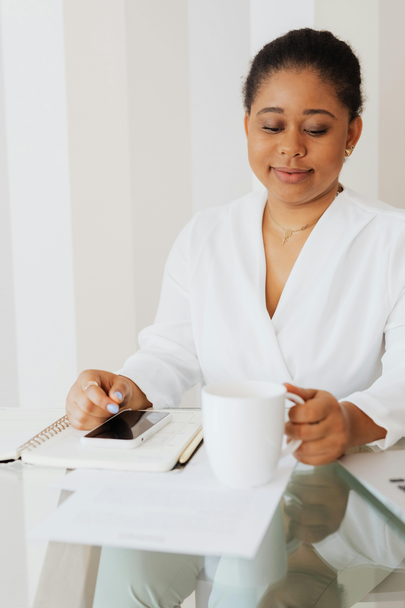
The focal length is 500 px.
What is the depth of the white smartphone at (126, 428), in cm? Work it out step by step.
Edges: (80, 441), (172, 416)
Real span across the view ≈ 14.5 cm
Span in the image = sqrt((172 - 80)^2 + (441 - 416)^2) = 95 px
Depth = focal length * real span / span in the image = 500 * 14.5 / 95 = 76.3 cm
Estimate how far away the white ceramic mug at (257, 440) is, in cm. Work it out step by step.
Edges: (252, 381), (252, 486)
Real span across the view ≈ 12.2 cm
Span in the image = 486 - 381 = 105 px
Depth = focal length * real span / span in the image = 500 * 12.2 / 105 = 58.1 cm
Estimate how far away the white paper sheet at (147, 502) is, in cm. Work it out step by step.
Edges: (43, 520), (273, 515)
Real span across the view ≈ 24.7 cm
Span in the image = sqrt((273 - 43)^2 + (520 - 515)^2) = 230 px
Depth = focal length * real span / span in the image = 500 * 24.7 / 230 = 53.7 cm
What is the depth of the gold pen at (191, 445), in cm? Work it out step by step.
Edges: (202, 430), (180, 463)
Real span across the view ≈ 5.6 cm
Span in the image = sqrt((202 - 180)^2 + (463 - 430)^2) = 40 px
Depth = focal length * real span / span in the image = 500 * 5.6 / 40 = 70.0 cm
